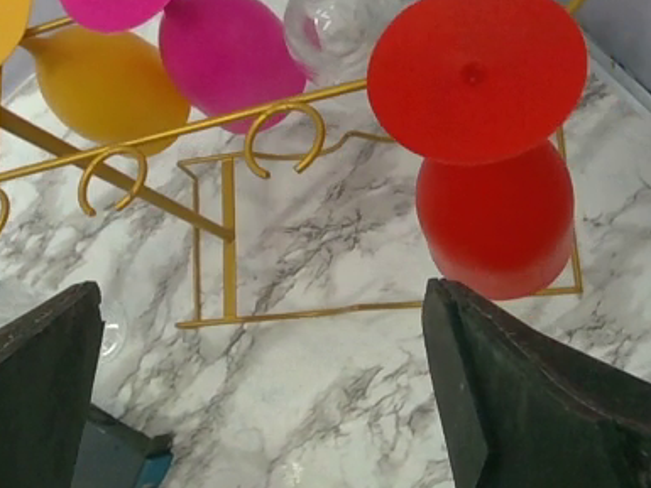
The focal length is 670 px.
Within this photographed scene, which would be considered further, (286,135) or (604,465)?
(286,135)

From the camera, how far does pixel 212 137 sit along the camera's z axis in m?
0.658

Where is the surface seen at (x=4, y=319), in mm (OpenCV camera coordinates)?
(-247, 59, 499)

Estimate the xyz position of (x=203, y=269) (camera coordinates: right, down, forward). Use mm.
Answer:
(-118, 24, 639)

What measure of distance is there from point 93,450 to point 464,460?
1.781 feet

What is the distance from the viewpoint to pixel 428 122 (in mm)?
231

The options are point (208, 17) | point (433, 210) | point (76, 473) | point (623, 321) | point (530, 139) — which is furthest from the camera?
point (76, 473)

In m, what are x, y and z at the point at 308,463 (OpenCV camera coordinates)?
(-0.015, 0.189, 0.579)

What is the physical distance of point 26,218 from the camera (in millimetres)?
713

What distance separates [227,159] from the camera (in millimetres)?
598

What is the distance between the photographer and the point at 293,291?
608mm

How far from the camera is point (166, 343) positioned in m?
0.637

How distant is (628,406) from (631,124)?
20.69 inches

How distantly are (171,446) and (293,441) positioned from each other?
12.1 centimetres

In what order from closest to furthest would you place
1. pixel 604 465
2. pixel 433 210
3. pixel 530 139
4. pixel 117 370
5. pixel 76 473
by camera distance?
pixel 604 465
pixel 530 139
pixel 433 210
pixel 76 473
pixel 117 370

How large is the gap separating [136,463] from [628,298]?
43.0 centimetres

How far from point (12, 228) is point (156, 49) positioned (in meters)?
0.380

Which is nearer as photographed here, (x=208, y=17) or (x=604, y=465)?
(x=604, y=465)

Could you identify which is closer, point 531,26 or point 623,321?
point 531,26

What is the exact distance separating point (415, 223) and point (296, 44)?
0.801ft

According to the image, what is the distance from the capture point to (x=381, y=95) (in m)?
0.238

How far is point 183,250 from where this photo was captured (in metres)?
0.648

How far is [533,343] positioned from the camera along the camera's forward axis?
0.345 ft
